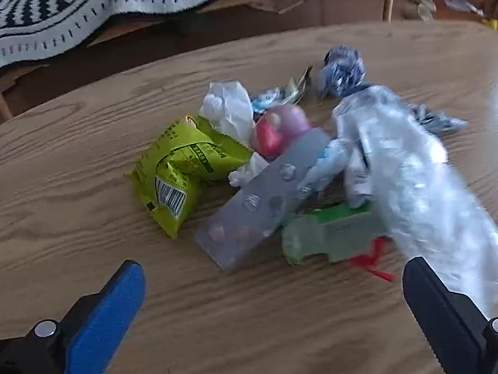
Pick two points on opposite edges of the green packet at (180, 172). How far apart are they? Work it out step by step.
Physical size ≈ 7.8 cm
Opposite edges: (146, 208), (219, 132)
Size in the image = √((219 − 146)² + (208 − 132)²) = 105 px
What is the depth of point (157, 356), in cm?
16.5
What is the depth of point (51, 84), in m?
1.141
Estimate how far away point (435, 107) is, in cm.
30.4
